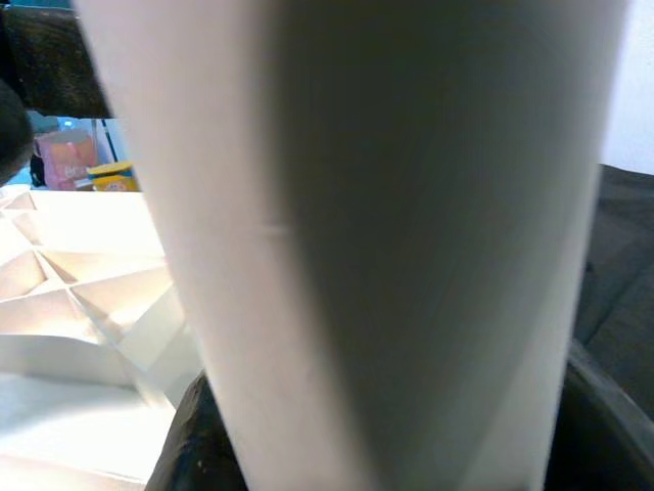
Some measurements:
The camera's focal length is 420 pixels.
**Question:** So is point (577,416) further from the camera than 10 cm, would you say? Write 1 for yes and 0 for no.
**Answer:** 0

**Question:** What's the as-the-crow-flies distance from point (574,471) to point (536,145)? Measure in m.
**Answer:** 0.049 m

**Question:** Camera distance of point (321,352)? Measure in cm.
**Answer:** 5.1 cm

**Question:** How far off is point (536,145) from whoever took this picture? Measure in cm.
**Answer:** 4.5 cm

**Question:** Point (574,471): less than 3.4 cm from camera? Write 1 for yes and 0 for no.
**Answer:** 0

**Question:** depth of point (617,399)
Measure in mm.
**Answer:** 61 mm

